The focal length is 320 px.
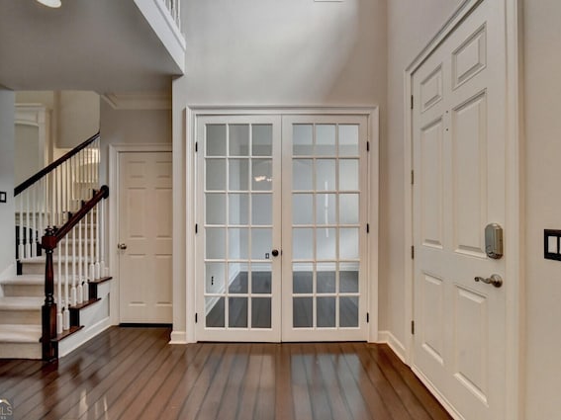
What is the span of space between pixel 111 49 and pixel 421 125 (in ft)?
8.47

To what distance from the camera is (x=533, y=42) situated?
143 centimetres

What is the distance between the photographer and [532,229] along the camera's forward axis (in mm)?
1438

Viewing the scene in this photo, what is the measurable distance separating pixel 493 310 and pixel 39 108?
6820 mm

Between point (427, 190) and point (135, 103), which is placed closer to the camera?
point (427, 190)

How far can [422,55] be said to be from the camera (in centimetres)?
240

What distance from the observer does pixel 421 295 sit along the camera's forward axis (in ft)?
8.00

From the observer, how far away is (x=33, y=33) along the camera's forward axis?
7.58ft

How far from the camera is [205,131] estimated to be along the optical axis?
3102 millimetres

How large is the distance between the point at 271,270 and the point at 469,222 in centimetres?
179

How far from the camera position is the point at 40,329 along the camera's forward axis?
9.25ft

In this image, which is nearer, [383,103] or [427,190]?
[427,190]

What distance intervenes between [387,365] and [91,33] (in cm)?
353

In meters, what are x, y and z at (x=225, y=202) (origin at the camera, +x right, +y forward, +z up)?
(-0.56, 3.12, 0.08)

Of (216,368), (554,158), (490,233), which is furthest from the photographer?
(216,368)

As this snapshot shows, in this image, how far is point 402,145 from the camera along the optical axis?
276 centimetres

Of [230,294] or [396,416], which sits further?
[230,294]

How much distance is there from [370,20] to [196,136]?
2.07m

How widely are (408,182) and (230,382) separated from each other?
6.91 feet

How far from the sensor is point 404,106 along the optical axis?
2709 millimetres

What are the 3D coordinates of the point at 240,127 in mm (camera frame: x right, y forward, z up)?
(-400, 3120, 817)

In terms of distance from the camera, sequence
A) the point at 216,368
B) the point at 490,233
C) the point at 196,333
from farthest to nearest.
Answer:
1. the point at 196,333
2. the point at 216,368
3. the point at 490,233

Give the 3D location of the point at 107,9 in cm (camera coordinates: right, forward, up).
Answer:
(-118, 209, 136)
